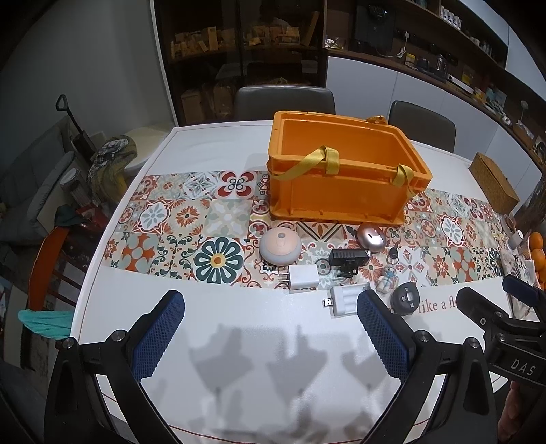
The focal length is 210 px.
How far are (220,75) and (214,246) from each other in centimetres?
160.8

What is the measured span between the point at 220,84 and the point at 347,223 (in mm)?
1143

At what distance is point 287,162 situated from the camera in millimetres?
300

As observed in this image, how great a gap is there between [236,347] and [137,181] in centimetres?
51.5

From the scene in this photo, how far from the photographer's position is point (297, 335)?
0.289 metres

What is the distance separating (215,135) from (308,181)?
44.8 cm

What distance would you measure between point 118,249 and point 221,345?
1.027ft

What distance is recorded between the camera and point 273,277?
346mm

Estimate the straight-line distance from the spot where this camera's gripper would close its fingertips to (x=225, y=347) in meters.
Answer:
0.214

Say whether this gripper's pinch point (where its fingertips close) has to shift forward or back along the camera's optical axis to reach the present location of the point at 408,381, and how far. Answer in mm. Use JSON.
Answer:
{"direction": "back", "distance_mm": 87}

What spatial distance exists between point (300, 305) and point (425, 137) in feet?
2.777

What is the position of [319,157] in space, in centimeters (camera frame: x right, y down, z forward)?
(7.1, -10.9, 28.9)

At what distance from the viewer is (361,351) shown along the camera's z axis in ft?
0.872

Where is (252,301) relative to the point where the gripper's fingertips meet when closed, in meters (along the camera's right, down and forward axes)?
(-0.029, 0.075, 0.192)

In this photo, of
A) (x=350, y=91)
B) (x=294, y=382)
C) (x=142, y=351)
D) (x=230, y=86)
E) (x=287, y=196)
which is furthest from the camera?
(x=230, y=86)

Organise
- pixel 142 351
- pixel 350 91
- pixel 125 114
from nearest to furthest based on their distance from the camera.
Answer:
pixel 142 351 < pixel 350 91 < pixel 125 114

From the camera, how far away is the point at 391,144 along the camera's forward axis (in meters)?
0.404

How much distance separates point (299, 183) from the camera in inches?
13.47

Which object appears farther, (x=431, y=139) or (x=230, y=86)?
(x=230, y=86)

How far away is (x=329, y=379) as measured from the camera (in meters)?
0.246

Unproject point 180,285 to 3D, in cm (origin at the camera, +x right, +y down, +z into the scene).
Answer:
(-15.8, 9.3, 33.7)

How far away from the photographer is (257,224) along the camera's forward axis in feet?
1.339

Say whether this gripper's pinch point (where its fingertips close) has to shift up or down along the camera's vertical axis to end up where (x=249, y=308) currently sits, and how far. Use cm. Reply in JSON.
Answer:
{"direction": "down", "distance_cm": 8.5}

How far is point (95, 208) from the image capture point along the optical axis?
1.208m

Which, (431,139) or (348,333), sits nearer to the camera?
(348,333)

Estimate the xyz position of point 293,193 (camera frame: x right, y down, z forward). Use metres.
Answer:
(0.042, -0.069, 0.367)

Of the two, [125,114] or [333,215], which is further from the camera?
[125,114]
